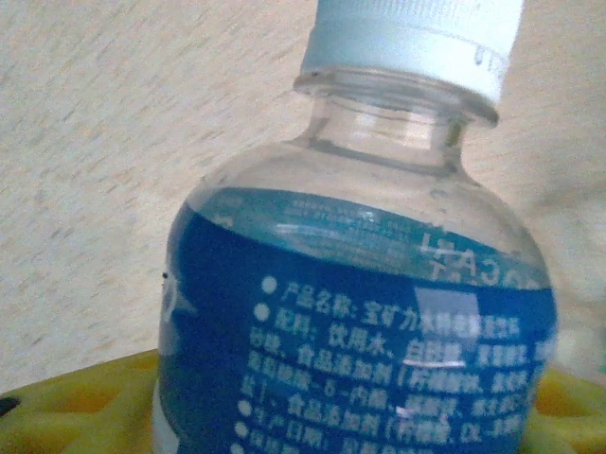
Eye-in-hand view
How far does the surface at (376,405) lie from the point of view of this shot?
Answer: The surface at (376,405) sits about 50mm away.
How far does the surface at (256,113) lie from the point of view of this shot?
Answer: The surface at (256,113) sits about 260mm away.
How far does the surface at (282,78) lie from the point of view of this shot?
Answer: The surface at (282,78) sits about 268mm away.
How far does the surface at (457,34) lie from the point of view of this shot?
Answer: The surface at (457,34) sits about 64mm away.
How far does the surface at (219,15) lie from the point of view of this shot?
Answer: The surface at (219,15) sits about 268mm away.
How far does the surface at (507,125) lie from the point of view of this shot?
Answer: The surface at (507,125) sits about 298mm away.
